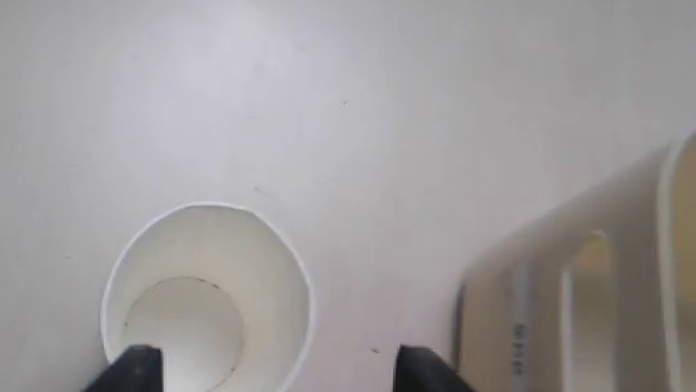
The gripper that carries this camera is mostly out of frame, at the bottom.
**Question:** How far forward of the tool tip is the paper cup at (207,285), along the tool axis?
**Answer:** 16.4 centimetres.

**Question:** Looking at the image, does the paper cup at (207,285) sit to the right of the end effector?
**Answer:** No.

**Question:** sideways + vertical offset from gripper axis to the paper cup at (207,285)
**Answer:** 3.4 centimetres left, 5.9 centimetres down.

